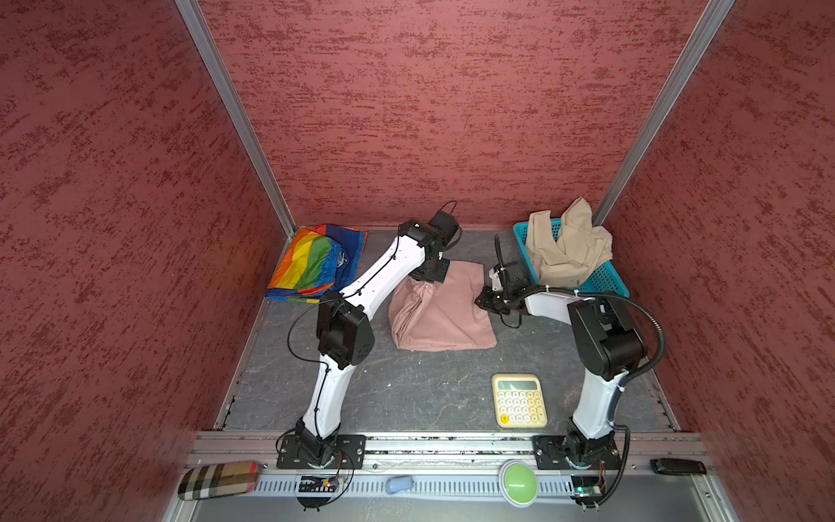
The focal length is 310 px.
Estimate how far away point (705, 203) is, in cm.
77.8
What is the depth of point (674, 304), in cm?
86.5
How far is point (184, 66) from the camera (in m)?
0.73
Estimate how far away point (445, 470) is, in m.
0.74
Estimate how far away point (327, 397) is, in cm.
60.2
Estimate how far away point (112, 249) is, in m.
0.56
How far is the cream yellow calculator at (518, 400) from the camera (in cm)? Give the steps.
True size ≈ 13.3 cm
Edge pixels: (492, 400), (544, 400)
Apparent size = 544 - 492 = 52 px
Distance = focal length * true size / apparent size = 310 * 13.3 / 52 = 79.3 cm
